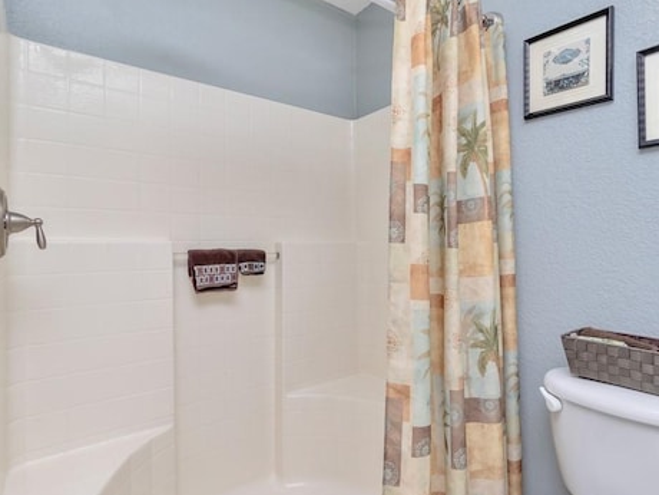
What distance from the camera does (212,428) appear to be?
1.72m

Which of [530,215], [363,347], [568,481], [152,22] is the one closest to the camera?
[568,481]

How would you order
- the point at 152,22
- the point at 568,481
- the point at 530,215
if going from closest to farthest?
the point at 568,481 < the point at 530,215 < the point at 152,22

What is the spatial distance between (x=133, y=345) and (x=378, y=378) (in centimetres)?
112

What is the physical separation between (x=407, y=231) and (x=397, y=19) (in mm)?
575

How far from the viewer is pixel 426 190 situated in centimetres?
102

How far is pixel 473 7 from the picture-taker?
1.18 metres

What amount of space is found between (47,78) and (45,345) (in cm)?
89

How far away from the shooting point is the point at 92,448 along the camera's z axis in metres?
1.40

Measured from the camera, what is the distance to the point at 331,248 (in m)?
2.02

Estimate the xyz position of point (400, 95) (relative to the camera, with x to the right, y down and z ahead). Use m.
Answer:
(0.19, -0.40, 1.02)

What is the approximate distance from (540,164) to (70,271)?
62.3 inches

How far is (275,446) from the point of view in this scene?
1.86m

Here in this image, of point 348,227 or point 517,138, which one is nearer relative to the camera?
point 517,138

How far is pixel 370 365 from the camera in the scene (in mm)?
2033

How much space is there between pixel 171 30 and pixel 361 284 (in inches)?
55.9

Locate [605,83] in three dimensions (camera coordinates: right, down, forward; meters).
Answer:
(0.78, -0.46, 1.06)

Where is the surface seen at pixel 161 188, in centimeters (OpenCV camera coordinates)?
(-65, -23, 161)

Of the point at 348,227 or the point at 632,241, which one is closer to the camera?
the point at 632,241

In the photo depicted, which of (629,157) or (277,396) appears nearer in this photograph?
(629,157)

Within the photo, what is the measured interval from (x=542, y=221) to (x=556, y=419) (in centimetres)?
59

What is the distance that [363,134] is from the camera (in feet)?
6.87

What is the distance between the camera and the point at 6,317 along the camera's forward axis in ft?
4.26
